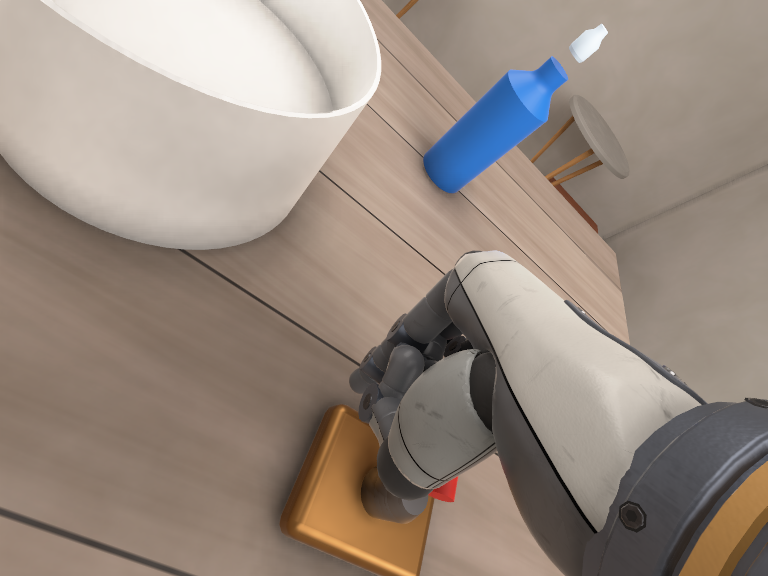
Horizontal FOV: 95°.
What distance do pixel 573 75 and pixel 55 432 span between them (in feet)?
9.710

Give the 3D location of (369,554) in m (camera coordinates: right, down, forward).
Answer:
(-0.009, 0.158, 0.209)

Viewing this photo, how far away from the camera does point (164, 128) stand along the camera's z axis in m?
0.149

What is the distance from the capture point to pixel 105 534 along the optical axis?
0.546 ft

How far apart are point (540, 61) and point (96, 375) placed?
288.2 centimetres

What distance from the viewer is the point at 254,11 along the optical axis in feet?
0.867

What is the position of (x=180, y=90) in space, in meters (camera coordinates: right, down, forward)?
(-0.078, -0.075, 0.134)

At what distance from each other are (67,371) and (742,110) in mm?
3327

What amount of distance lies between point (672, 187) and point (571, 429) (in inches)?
134.81

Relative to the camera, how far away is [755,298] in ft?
6.384

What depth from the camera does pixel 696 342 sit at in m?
2.047

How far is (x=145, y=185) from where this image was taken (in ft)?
0.586

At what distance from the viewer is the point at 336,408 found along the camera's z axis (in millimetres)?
236

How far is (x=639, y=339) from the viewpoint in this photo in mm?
2326

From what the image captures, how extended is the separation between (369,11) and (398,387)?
1.956ft

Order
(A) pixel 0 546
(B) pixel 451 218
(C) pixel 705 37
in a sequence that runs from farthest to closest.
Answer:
(C) pixel 705 37
(B) pixel 451 218
(A) pixel 0 546

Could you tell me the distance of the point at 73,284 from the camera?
195 mm

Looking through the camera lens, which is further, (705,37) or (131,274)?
(705,37)

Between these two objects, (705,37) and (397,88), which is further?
(705,37)

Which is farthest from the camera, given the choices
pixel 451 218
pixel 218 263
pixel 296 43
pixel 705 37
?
pixel 705 37

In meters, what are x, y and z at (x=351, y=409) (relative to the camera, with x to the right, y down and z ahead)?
(-0.022, 0.083, 0.240)

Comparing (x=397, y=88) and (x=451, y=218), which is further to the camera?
(x=397, y=88)

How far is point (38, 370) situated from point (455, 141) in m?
0.405
